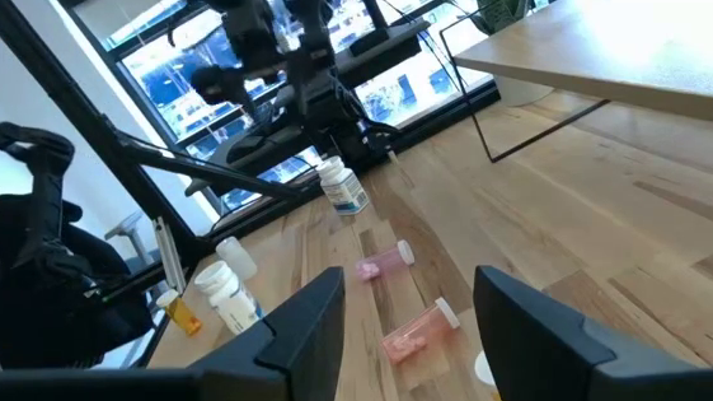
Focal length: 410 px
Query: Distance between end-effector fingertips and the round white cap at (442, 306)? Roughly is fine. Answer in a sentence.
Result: The Euclidean distance from the gripper fingertips to the round white cap at (442, 306) is 239 mm.
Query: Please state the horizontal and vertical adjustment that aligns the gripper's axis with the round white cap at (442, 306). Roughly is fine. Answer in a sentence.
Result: To center the round white cap at (442, 306) on the tool axis, the gripper moves 42 mm to the right and 134 mm down.
